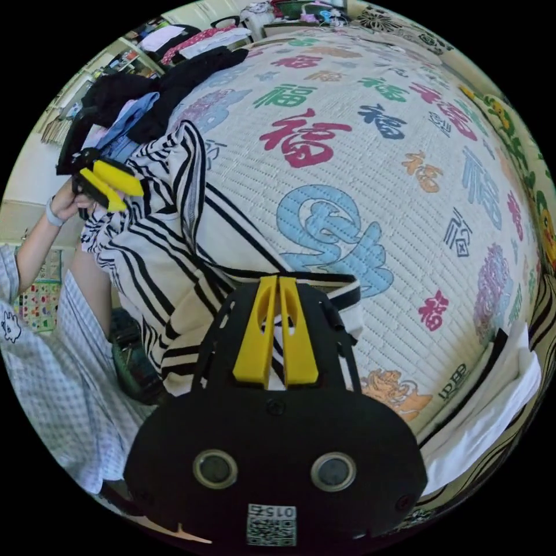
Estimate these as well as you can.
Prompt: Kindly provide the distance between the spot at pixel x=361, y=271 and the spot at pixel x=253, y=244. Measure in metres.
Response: My estimate is 0.141m.

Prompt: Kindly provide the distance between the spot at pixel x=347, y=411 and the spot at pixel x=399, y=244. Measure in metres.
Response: My estimate is 0.209m.

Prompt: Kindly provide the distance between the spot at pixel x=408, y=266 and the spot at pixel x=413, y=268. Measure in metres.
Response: My estimate is 0.009m.

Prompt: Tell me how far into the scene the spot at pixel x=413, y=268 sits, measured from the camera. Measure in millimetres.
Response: Close to 171mm.

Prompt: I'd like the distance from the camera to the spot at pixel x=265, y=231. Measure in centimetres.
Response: That's 20.8cm.

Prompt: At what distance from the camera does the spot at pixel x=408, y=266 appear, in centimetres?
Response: Approximately 17.3cm.

